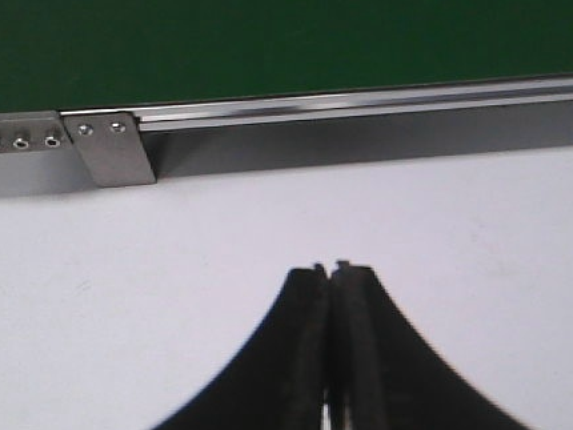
the point at (523, 63) depth (from camera) - 33.5 centimeters
Euclidean the point at (45, 25)–the point at (329, 417) - 30.9 centimeters
depth excess of the point at (45, 25) over the point at (329, 417) - 24.4 centimeters
spatial distance the point at (108, 281) to the point at (523, 63) - 24.9 centimeters
